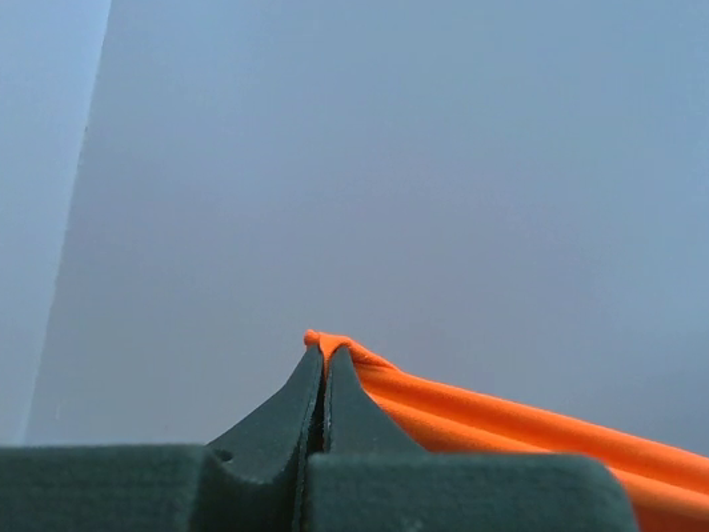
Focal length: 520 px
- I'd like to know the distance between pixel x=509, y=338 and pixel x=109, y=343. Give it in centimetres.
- It comes to 62.7 centimetres.
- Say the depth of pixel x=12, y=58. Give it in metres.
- It's roughly 0.517 metres from the lens.
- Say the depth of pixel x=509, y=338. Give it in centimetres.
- 84.2 centimetres.
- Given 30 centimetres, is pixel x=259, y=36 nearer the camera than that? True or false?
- false
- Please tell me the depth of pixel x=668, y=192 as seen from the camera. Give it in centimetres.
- Looks like 78.6 centimetres.
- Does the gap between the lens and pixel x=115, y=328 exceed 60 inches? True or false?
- false
